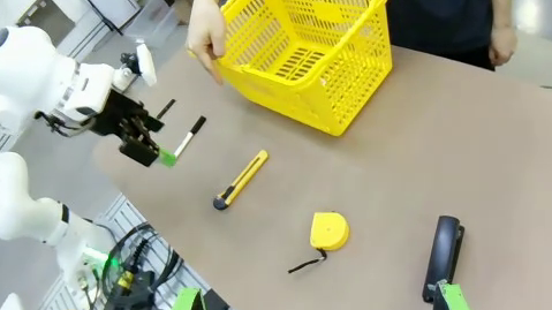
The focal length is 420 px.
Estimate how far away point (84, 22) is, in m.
3.714
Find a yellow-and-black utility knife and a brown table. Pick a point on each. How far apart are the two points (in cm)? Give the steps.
Yellow-and-black utility knife: at (240, 181), depth ~ 78.8 cm
Brown table: at (521, 167), depth ~ 59.0 cm
Gap in the image plane ~ 46.1 cm
Depth gap = 78.8 - 59.0 = 19.8 cm
Straight-line distance = sqrt(gap in the image plane**2 + depth gap**2) = sqrt(46.1**2 + 19.8**2) = 50.2 cm
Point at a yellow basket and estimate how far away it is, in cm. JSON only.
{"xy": [307, 46], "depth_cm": 93.3}
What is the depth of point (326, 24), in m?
0.835
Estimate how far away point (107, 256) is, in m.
1.011
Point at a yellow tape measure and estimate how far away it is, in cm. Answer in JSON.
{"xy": [329, 229], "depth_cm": 64.1}
